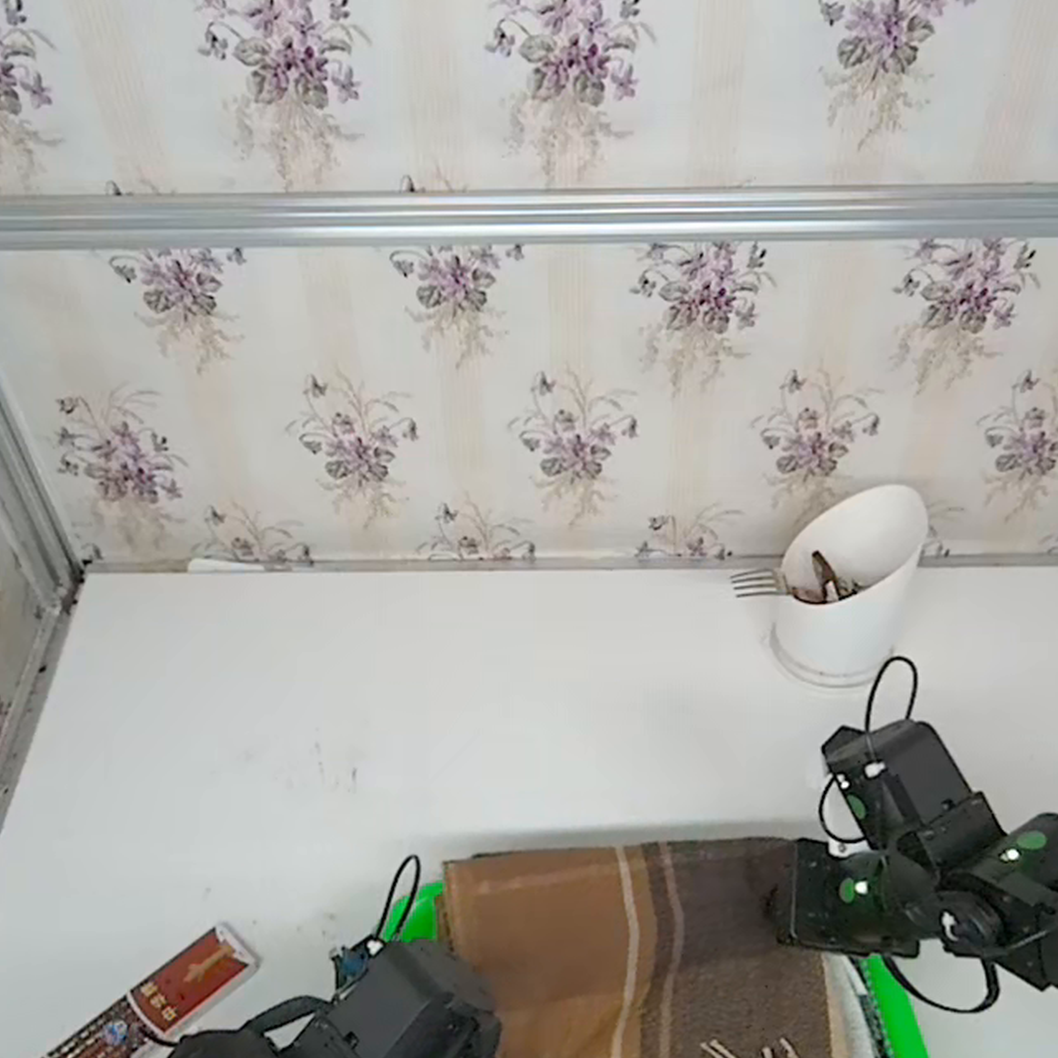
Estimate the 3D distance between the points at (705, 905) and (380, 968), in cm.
31.7
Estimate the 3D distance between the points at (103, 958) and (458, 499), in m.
0.542
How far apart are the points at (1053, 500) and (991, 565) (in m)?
0.088
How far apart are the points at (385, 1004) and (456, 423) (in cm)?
68.5
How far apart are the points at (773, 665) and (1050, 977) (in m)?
0.570
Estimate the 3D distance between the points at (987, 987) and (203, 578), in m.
0.892
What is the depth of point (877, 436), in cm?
117.4
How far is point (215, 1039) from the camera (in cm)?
56.9
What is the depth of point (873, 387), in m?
1.135
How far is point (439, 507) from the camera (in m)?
1.223
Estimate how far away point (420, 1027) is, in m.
0.586
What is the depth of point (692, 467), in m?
1.192
